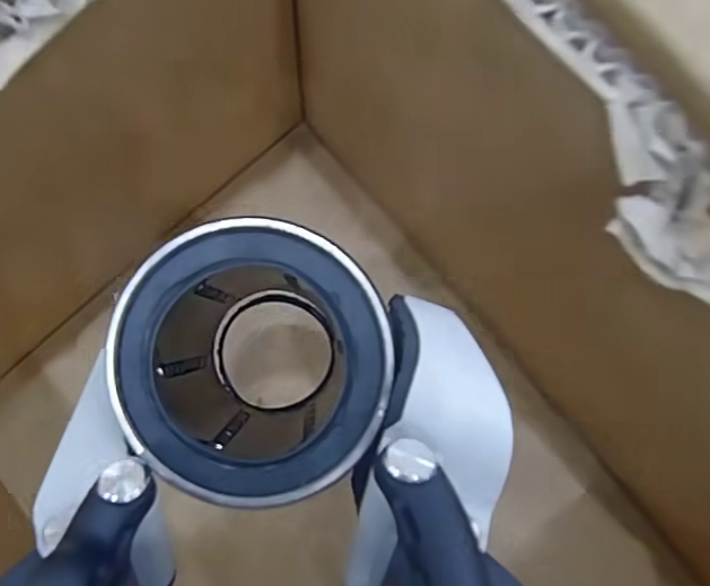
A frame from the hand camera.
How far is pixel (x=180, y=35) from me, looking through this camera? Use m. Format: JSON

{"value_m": 0.147}

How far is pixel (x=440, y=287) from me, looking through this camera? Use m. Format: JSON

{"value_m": 0.245}

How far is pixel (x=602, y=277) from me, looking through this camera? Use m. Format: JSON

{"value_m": 0.141}

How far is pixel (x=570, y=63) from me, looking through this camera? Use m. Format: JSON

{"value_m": 0.102}

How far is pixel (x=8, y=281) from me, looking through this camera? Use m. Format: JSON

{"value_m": 0.174}

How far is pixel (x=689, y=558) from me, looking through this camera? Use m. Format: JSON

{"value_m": 0.221}

